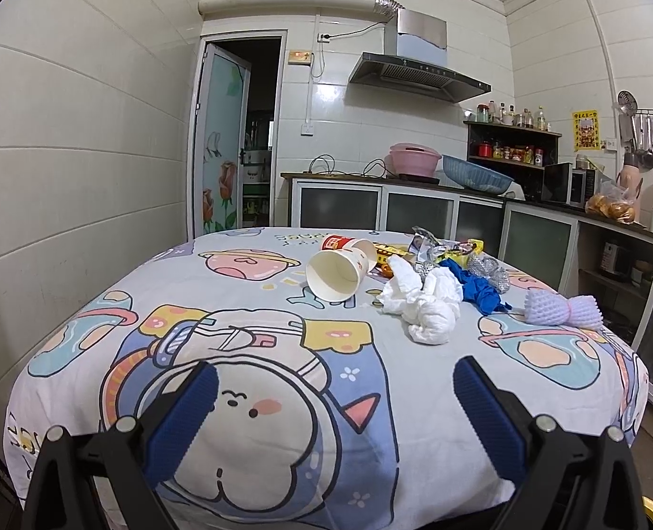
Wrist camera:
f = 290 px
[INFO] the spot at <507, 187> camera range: 1.64 m
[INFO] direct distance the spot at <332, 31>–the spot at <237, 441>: 2.54 m
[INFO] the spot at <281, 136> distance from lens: 2.00 m
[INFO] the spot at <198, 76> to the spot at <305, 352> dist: 2.44 m
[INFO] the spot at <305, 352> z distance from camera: 0.26 m
